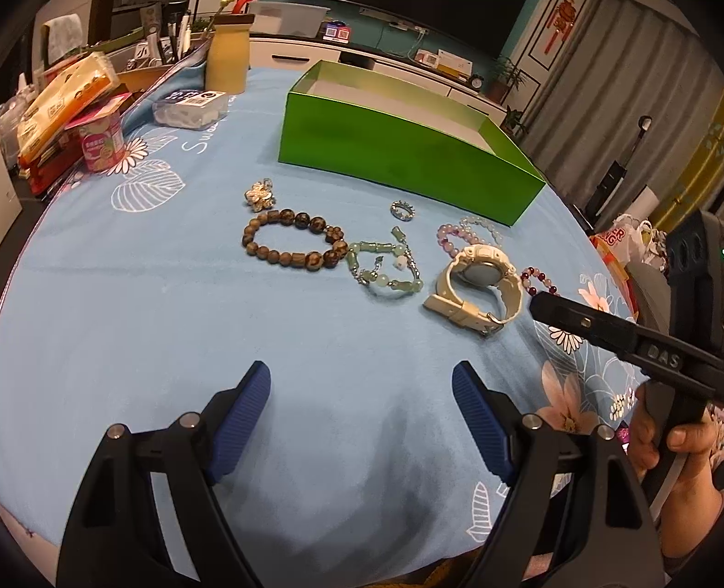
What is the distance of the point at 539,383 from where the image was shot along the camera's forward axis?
0.18 meters

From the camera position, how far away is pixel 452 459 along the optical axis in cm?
13.6

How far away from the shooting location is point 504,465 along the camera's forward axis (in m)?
0.06

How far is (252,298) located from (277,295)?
0.01m

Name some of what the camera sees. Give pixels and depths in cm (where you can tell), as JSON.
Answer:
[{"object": "brown mottled bead bracelet", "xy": [294, 243]}, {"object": "pale blue cloth", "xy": [153, 319], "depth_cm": 12.9}]

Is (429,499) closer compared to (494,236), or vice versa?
(429,499)

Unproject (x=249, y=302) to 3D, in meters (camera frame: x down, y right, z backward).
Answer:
(0.005, -0.065, -0.155)

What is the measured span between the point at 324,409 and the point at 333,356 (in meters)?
0.03

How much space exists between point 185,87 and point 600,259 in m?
0.73

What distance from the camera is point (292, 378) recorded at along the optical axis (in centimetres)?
13.9

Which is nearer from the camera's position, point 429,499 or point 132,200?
point 429,499

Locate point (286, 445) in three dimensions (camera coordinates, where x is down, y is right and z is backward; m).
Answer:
(0.073, -0.036, -0.119)

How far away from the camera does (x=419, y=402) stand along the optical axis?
0.15 meters

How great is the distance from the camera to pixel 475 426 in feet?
0.30

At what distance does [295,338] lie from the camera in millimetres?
152

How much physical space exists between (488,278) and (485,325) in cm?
4.3

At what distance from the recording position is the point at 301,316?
0.16 metres

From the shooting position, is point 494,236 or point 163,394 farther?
point 494,236
